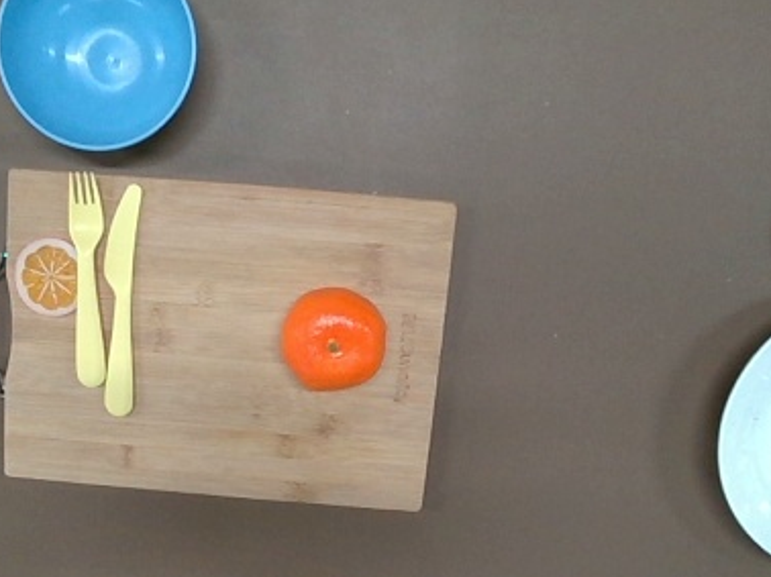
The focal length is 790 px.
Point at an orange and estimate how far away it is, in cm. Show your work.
Position in the image: (333, 331)
Edge pixels: (282, 339), (384, 339)
Span in the image = 384 - 282 = 102 px
True span ≈ 6.9 cm
Distance = focal length · true span / span in the image = 790 · 6.9 / 102 = 53.4 cm
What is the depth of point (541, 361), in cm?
60.4
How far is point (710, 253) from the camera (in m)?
0.586
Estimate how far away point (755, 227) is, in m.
0.582
